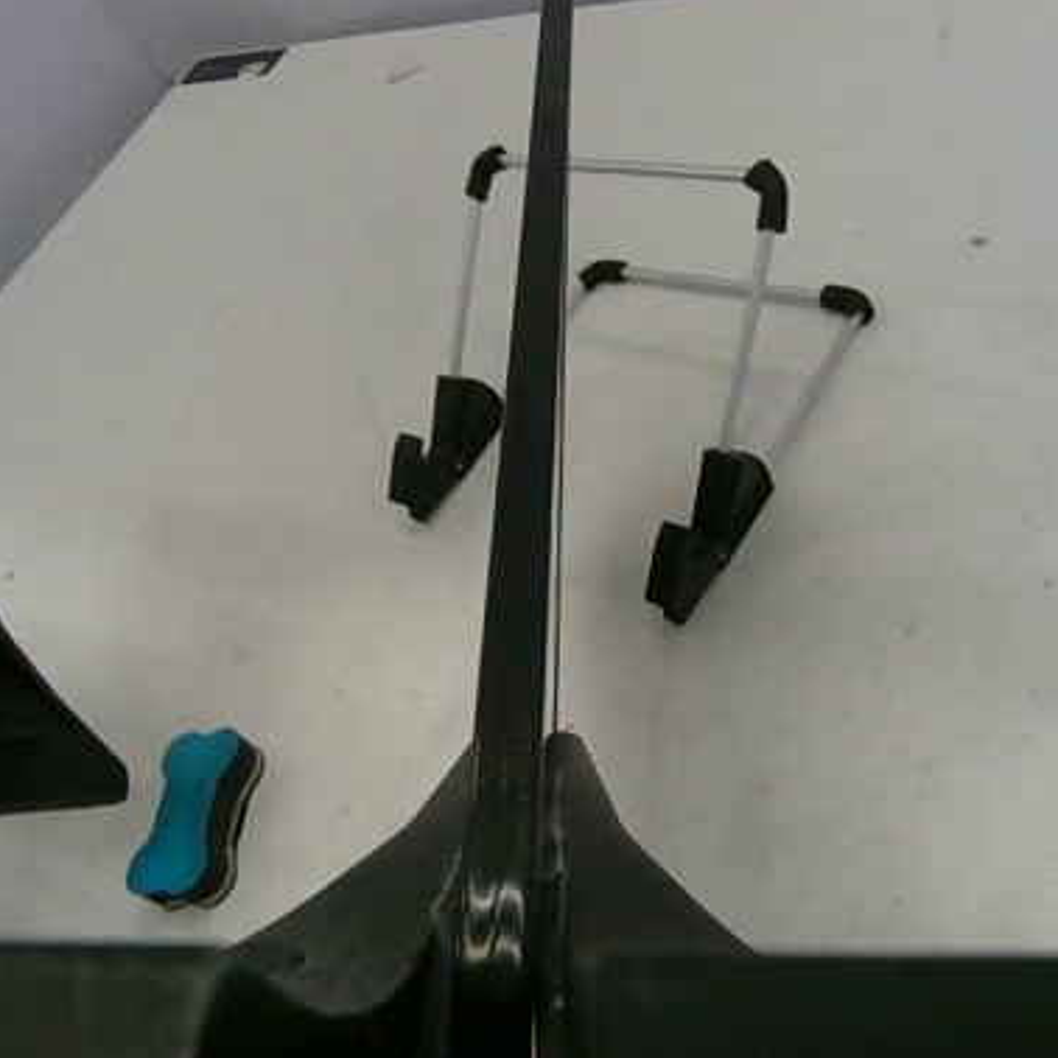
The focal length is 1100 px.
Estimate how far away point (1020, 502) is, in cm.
39.4
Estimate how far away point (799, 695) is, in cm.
38.6
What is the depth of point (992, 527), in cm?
39.3
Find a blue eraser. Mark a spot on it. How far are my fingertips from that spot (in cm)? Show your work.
Where the fingertips would meet: pixel (528, 759), depth ≈ 14.9 cm
Blue eraser: pixel (186, 866), depth ≈ 42.3 cm
Ahead = object depth − fingertip depth = 42.3 − 14.9 = 27.4 cm
Right of the fingertips ≈ -14.4 cm
Down from the fingertips ≈ 7.2 cm
Total distance = √(ahead² + right² + down²) = √(27.4² + (-14.4)² + 7.2²) = 31.8 cm
